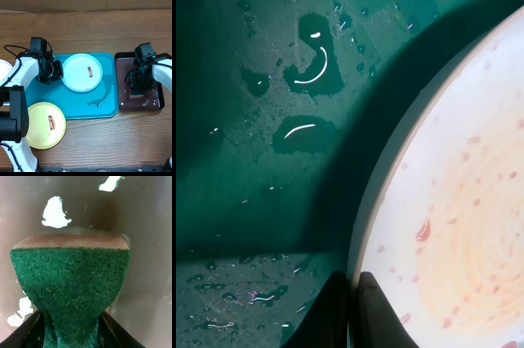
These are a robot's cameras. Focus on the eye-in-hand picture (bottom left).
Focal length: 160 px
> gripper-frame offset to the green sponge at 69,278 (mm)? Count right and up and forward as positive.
[0, 32, -7]
